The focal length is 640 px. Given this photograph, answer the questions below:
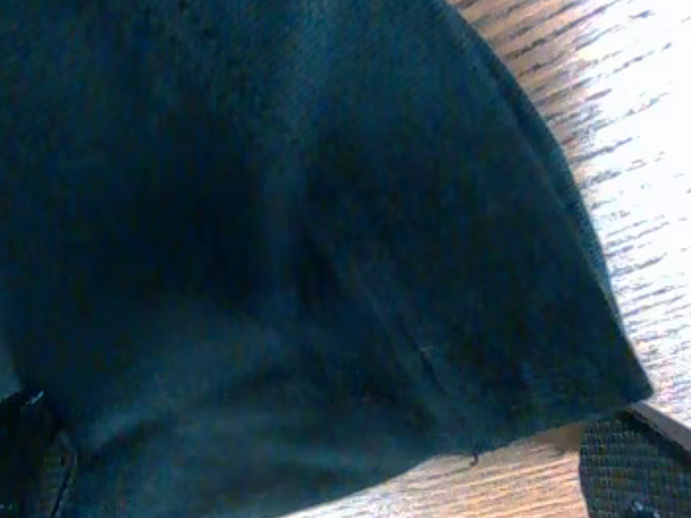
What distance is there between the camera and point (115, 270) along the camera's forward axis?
0.082m

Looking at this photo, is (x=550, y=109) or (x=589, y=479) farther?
(x=589, y=479)

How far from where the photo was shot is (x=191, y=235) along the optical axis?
0.078 metres

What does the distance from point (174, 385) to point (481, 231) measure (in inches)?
1.88

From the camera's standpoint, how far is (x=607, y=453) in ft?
0.294

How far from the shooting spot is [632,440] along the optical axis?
0.083 metres

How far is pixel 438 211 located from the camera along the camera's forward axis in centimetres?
7.4

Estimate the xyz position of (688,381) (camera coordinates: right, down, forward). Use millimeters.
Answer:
(48, 17, 91)

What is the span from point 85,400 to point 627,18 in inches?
3.38

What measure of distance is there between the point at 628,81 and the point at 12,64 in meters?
0.066

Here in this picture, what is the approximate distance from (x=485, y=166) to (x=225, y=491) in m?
0.067

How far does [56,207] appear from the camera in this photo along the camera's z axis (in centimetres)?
7.7

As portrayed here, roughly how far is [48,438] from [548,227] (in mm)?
73

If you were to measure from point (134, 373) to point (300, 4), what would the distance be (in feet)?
0.182

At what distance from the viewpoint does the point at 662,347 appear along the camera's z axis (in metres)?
0.088

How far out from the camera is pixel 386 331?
0.083 meters

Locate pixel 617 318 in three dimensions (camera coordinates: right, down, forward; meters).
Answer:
(0.034, 0.007, 0.081)

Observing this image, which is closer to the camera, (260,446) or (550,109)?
(550,109)

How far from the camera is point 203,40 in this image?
6.5cm

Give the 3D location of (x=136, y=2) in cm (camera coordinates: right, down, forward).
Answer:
(-2.1, -2.6, 6.3)

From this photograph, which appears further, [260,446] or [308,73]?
[260,446]
